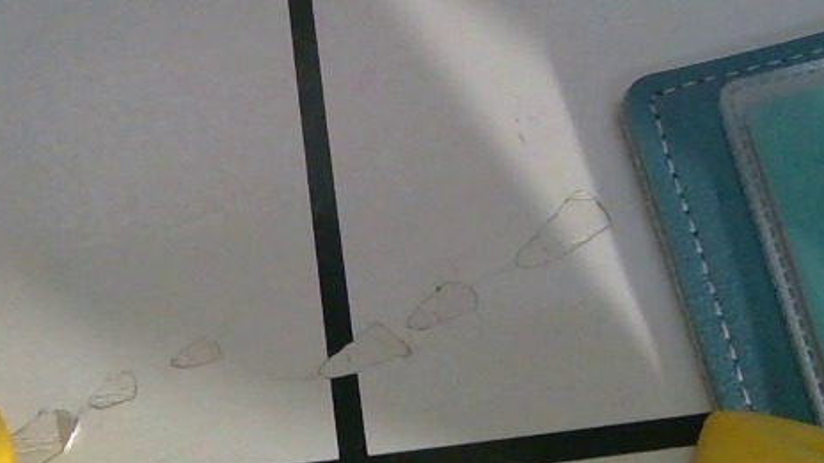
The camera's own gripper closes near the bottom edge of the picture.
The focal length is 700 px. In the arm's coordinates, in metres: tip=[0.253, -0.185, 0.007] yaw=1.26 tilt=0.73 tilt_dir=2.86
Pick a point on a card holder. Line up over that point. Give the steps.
Card holder: pixel (677, 240)
Spot straight below the gripper: (355, 441)
Offset right in the picture ≈ 0.046 m
Offset up in the picture ≈ 0.028 m
Picture right, in the arm's axes = (cos(yaw), sin(yaw)) = (cos(1.26), sin(1.26)) = (0.306, 0.952)
Picture up, in the arm's axes = (-sin(yaw), cos(yaw)) = (-0.952, 0.306)
Move = offset right * picture right + offset up * picture up = 0.046 * (0.306, 0.952) + 0.028 * (-0.952, 0.306) = (-0.013, 0.052) m
Target = tip + move = (0.253, -0.185) + (-0.013, 0.052) = (0.240, -0.133) m
Distance to move = sqrt((-0.013)^2 + 0.052^2) = 0.054 m
Already lined up (within 0.02 m)? 0.054 >= 0.02, so no
